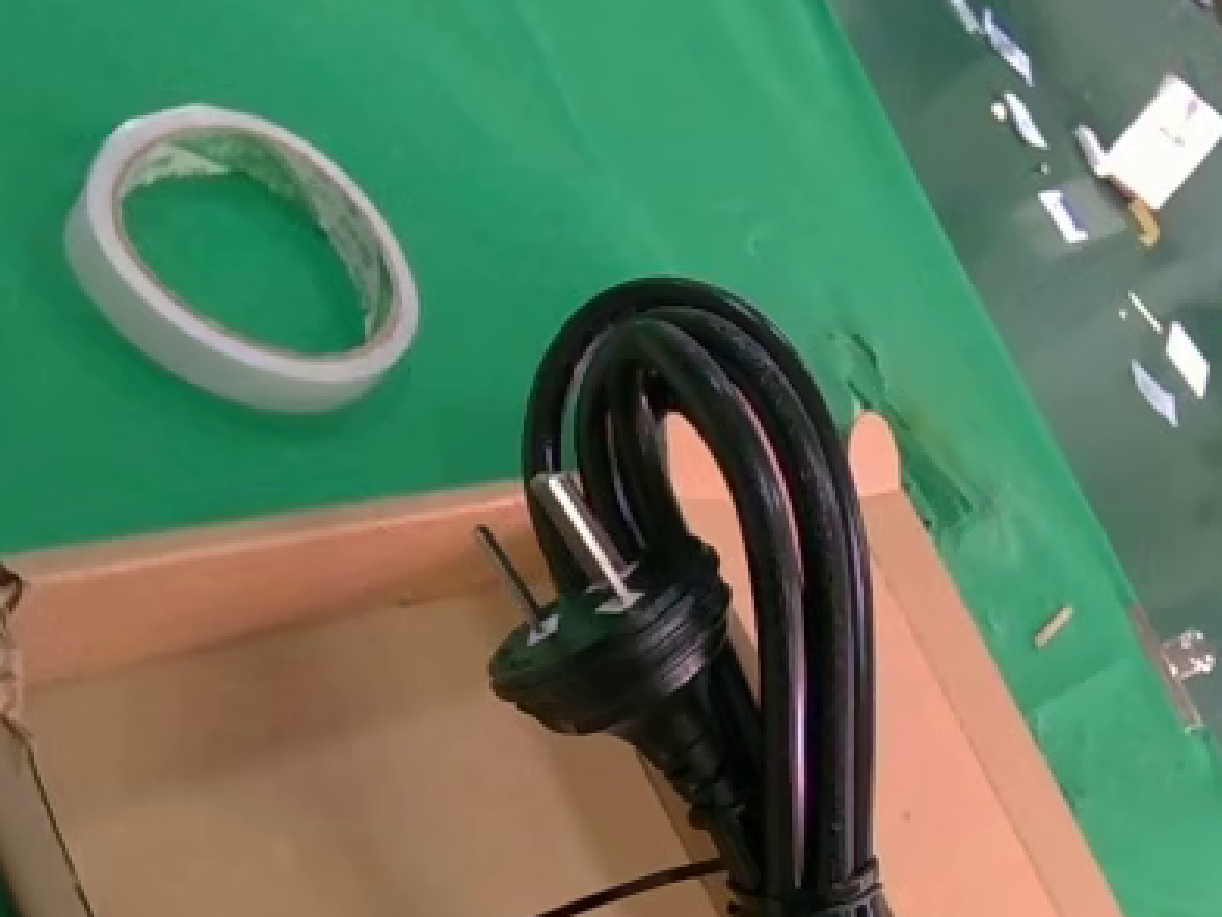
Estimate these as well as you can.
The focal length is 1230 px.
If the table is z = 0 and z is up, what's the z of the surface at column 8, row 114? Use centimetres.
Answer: 0.0
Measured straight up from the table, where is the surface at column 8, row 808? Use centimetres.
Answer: 1.5
